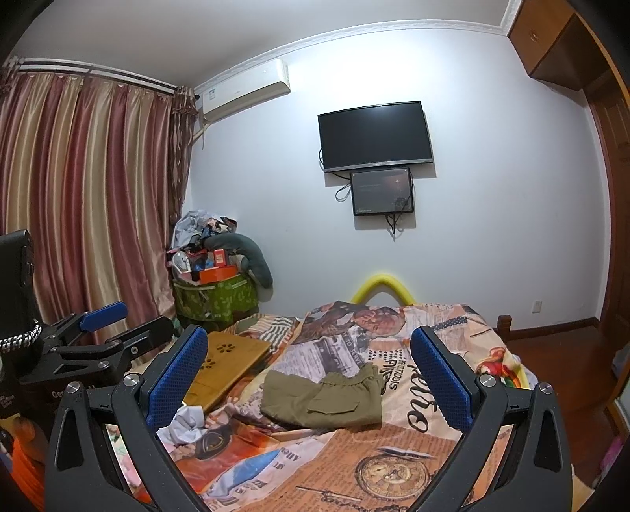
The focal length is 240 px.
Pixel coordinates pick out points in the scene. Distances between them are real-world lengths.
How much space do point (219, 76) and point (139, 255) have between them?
181.3cm

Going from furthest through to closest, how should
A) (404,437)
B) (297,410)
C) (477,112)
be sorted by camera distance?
1. (477,112)
2. (297,410)
3. (404,437)

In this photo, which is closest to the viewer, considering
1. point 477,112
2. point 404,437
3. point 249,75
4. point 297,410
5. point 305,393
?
point 404,437

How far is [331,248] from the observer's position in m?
1.728

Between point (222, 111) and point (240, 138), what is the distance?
35.3 cm

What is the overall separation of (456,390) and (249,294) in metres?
1.899

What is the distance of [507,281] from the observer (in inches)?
50.40

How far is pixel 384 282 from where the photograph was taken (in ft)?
5.246

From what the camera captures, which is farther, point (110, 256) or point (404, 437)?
point (110, 256)

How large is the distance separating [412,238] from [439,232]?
0.632 feet

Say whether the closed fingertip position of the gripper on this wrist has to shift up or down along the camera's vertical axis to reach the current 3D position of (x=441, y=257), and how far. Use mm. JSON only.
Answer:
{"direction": "up", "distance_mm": 60}

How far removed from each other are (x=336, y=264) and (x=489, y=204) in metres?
1.177

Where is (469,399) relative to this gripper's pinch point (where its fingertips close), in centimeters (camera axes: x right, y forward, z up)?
(5.4, -7.0, -1.1)

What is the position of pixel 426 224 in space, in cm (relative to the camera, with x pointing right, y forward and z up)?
(77.6, 144.8, 24.2)

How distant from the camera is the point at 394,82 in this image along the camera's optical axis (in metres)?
1.305

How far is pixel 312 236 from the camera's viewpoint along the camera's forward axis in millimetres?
1765

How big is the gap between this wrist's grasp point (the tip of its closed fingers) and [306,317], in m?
0.910

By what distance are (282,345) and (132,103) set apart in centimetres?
225.7

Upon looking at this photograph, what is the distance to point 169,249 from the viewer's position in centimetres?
183.8

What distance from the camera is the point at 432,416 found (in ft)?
1.292

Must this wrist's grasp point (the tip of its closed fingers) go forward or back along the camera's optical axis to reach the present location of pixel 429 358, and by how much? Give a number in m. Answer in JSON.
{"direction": "back", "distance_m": 0.038}

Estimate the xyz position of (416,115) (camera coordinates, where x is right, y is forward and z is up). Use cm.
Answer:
(70.1, 125.7, 93.9)

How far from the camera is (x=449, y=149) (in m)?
1.284

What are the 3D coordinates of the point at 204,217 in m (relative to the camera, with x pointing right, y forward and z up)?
(-0.862, 1.893, 0.363)

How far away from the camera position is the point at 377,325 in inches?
33.65

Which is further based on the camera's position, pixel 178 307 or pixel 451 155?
pixel 178 307

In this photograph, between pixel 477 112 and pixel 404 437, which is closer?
pixel 404 437
